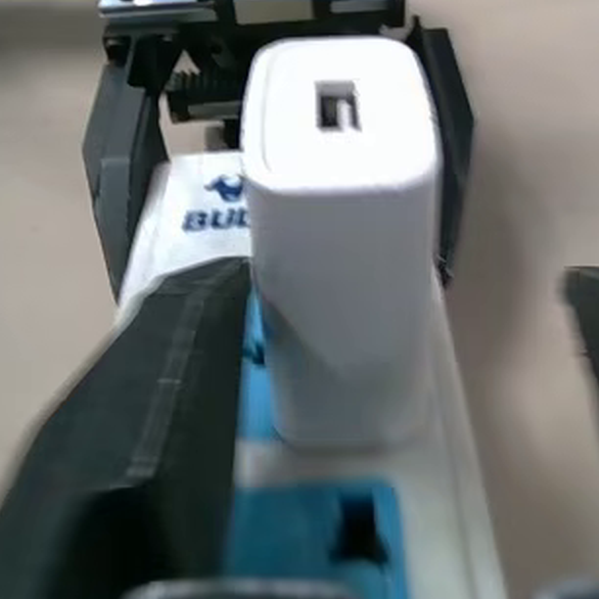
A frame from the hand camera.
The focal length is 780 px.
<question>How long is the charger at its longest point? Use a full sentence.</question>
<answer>The estimated length of the charger is 6.4 cm.</answer>
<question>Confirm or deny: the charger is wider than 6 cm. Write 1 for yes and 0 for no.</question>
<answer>0</answer>
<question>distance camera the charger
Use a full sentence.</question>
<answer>From the viewpoint of this photo, the charger is 9.6 cm away.</answer>
